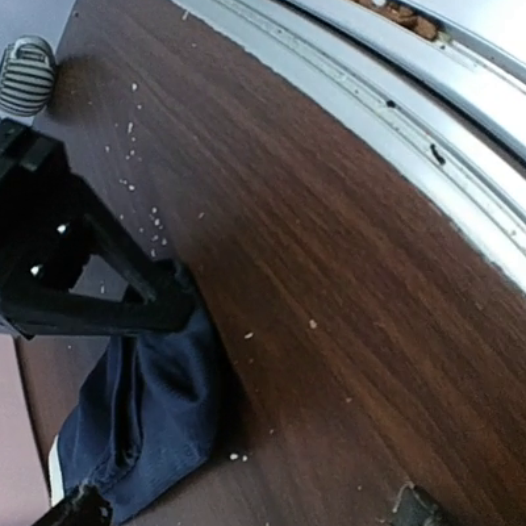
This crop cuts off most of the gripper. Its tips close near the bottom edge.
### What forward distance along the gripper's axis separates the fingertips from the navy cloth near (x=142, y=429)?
4.1 in from the fingertips.

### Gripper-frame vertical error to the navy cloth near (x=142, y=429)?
The gripper should go 2.8 in down.

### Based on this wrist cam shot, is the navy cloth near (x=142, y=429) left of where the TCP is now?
Yep

